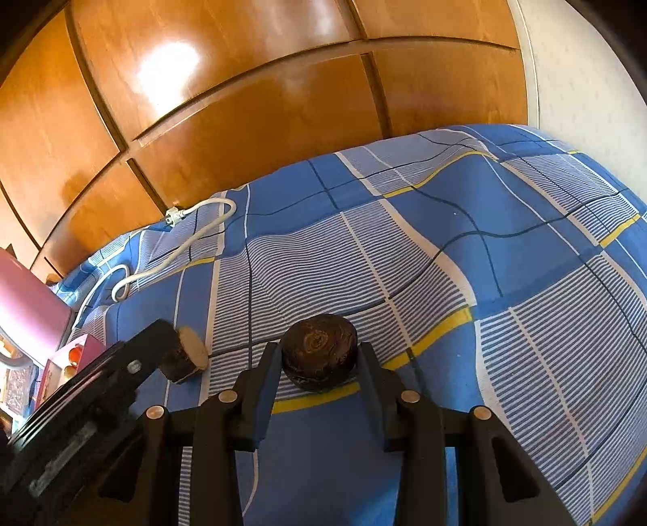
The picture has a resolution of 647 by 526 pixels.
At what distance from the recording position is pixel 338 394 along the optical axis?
0.381 ft

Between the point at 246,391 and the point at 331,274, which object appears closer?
the point at 246,391

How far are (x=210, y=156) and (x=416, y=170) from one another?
0.283m

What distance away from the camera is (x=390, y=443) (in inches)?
2.41

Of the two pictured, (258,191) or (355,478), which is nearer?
(355,478)

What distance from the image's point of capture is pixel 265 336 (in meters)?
0.157

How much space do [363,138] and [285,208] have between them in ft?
0.645

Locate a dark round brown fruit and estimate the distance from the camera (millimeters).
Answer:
(319,352), 112 millimeters

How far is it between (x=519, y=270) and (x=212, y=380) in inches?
8.47

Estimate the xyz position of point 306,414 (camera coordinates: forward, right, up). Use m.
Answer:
(0.114, -0.005, -0.067)

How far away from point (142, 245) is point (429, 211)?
38.6 centimetres

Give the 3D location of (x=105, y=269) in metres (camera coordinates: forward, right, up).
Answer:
(0.350, -0.407, 0.024)

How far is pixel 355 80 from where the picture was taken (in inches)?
10.52

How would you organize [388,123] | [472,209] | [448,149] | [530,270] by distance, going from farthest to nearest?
1. [388,123]
2. [448,149]
3. [472,209]
4. [530,270]

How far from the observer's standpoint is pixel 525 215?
0.483 feet

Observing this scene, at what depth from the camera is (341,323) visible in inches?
4.75

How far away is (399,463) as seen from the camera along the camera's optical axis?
0.274 ft

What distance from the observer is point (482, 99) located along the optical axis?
0.935 feet
